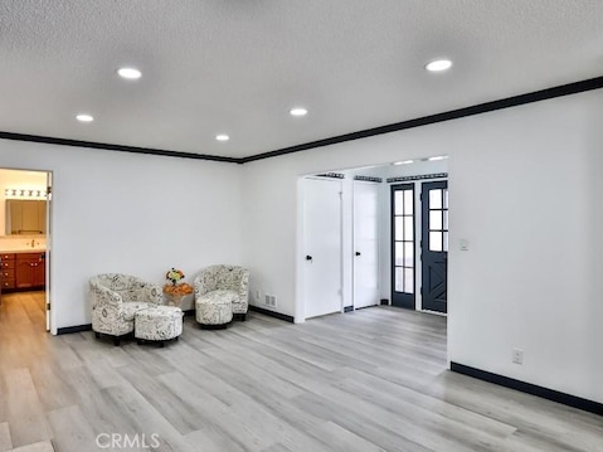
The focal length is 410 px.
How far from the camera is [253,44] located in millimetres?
2477

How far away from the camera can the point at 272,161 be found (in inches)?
248

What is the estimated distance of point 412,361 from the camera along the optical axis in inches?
175

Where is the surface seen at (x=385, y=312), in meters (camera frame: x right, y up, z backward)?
(1.34, -1.40, -6.82)

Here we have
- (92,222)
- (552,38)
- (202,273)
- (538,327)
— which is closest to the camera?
(552,38)

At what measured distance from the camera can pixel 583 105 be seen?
3.39m

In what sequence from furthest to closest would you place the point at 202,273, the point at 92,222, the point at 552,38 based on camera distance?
the point at 202,273 → the point at 92,222 → the point at 552,38

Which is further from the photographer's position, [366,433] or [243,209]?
[243,209]

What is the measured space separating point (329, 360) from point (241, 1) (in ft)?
11.6

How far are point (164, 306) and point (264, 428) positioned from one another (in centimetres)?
272

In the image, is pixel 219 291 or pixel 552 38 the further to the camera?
pixel 219 291

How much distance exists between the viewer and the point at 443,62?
9.44 feet

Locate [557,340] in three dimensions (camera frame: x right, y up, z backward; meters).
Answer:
(2.03, -0.92, -3.52)

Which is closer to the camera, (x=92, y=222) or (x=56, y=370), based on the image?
(x=56, y=370)

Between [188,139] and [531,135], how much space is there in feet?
12.1

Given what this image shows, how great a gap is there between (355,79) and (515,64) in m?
1.07

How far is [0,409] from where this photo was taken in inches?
117

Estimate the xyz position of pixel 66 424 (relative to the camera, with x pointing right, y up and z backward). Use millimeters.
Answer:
(-1677, -1417, -2805)

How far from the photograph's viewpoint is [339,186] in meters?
6.59

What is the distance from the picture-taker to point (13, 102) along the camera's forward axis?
3459mm

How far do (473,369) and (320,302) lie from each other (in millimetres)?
2675

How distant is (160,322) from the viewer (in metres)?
4.63

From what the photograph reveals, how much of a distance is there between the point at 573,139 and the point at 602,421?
210cm
